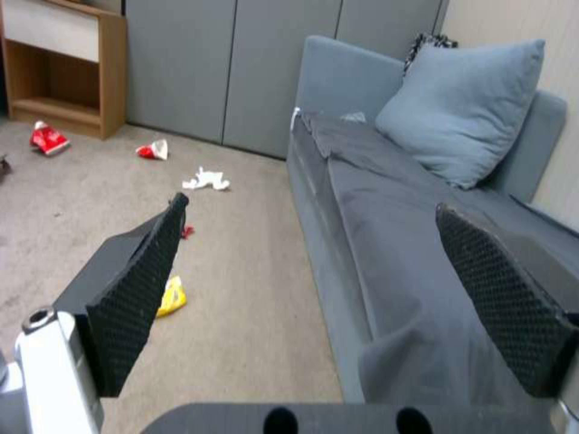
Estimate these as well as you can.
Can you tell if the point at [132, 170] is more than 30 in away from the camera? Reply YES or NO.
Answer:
YES
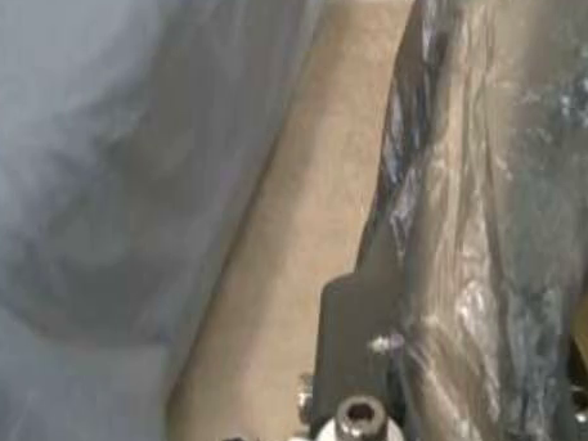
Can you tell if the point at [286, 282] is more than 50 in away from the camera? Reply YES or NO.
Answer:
NO
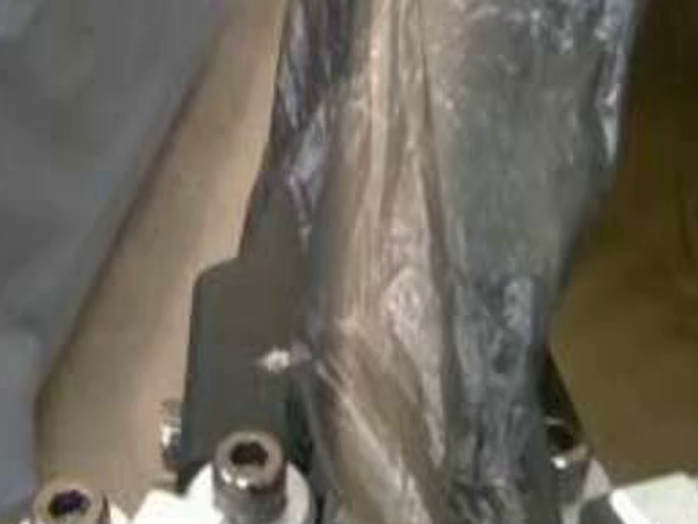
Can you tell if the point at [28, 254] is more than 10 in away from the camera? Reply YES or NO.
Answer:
YES
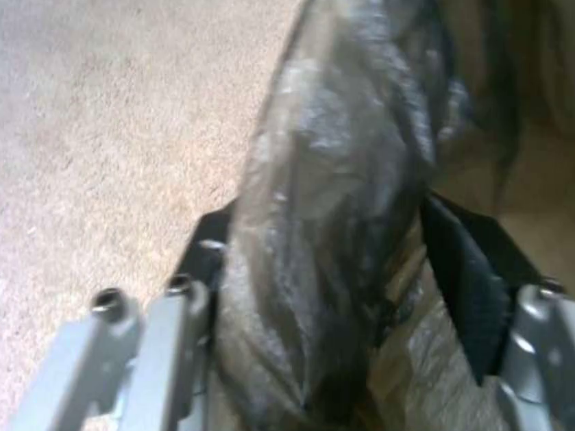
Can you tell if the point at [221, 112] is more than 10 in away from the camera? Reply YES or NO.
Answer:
YES
